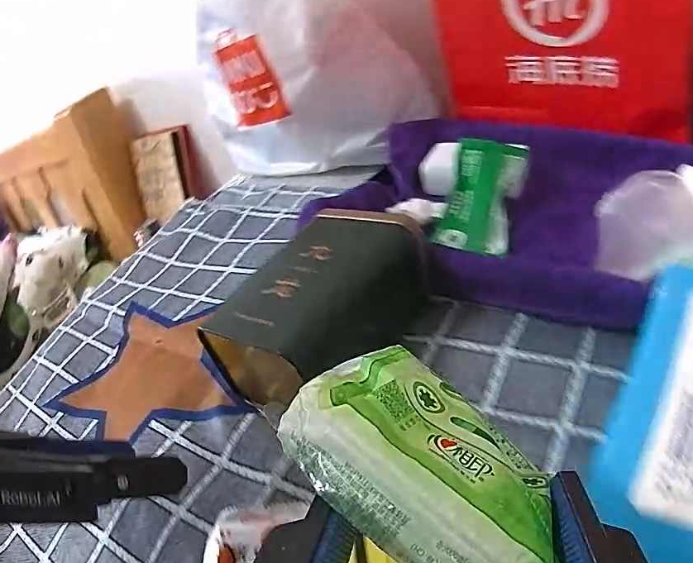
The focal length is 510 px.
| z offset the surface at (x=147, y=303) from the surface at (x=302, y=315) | 183 mm |
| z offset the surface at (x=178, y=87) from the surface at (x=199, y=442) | 544 mm |
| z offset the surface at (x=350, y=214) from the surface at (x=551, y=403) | 85 mm |
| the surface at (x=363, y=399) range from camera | 103 mm |
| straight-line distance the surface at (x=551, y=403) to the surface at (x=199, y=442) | 203 mm |
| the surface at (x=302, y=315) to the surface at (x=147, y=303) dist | 241 mm |
